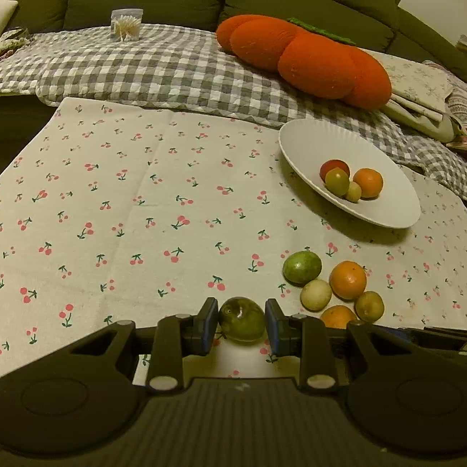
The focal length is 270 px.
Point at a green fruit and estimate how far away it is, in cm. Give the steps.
Position in the image: (302, 266)
Endpoints: (284, 277), (318, 257)
Size in pixels = √((318 - 284)² + (277 - 257)²) = 39 px
Real size ≈ 3.3 cm
Depth = focal length · real size / size in pixels = 270 · 3.3 / 39 = 22.8 cm
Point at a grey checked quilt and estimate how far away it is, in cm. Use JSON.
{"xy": [176, 67], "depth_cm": 34.3}
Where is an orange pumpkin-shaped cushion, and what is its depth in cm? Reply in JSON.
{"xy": [316, 64], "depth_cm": 33.0}
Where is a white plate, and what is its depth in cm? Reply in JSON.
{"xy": [308, 141], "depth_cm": 34.7}
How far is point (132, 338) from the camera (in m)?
0.086
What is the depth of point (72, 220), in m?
0.207
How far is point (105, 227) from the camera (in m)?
0.213
